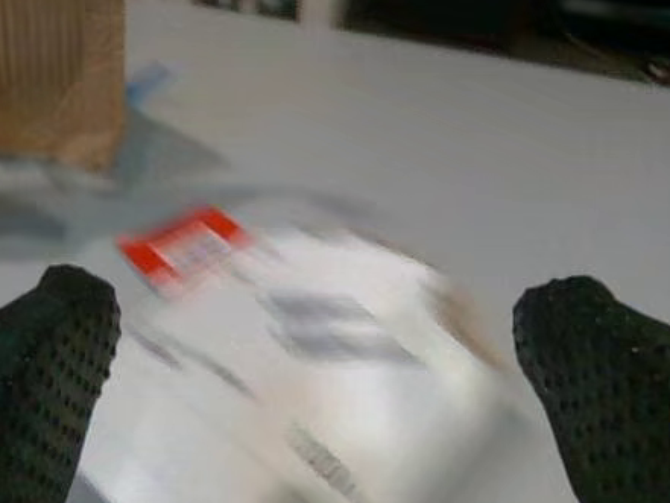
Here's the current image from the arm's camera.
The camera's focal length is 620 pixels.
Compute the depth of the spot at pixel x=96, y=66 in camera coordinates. approximately 26.6 cm
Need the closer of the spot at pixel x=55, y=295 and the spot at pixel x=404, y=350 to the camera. the spot at pixel x=55, y=295
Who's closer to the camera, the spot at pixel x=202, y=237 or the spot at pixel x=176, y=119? the spot at pixel x=202, y=237
